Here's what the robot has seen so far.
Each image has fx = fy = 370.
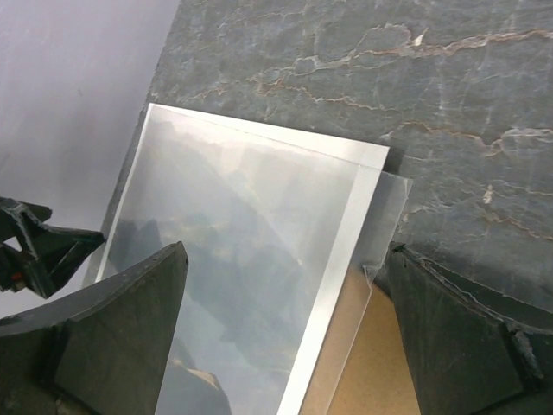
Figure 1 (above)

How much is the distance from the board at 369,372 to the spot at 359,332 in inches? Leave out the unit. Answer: 0.6
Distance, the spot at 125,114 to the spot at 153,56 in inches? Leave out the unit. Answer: 3.2
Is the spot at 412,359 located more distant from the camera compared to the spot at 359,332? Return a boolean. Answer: false
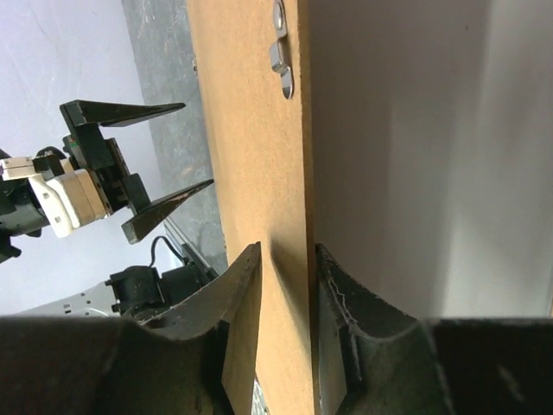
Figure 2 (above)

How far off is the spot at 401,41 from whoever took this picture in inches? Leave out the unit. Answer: 6.5
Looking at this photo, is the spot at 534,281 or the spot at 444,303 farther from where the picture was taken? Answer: spot at 444,303
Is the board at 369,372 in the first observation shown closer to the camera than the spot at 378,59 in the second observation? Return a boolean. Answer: true
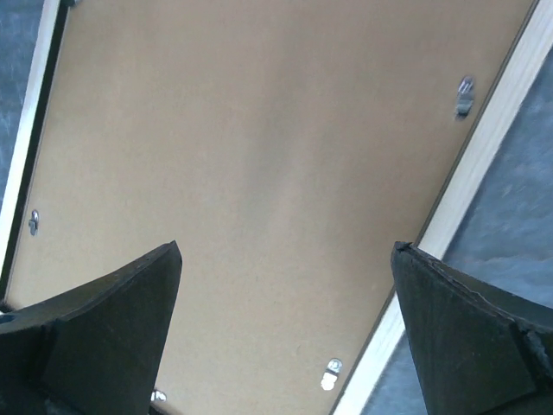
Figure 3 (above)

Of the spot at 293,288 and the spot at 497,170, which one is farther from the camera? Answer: spot at 293,288
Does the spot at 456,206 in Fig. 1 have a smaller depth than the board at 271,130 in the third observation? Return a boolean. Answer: true
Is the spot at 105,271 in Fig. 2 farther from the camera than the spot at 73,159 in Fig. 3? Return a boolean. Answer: true
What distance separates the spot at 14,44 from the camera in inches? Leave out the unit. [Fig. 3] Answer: 13.1
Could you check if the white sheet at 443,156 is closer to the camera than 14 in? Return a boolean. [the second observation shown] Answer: true
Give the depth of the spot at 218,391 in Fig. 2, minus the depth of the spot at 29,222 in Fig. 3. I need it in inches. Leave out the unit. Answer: -10.6
